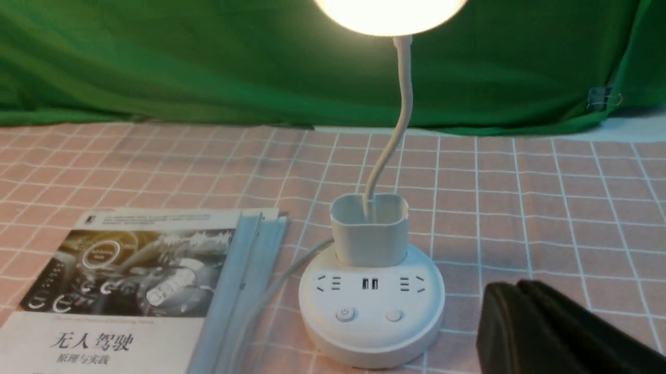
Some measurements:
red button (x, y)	Not in frame
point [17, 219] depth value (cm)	58.5
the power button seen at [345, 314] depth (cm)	40.2
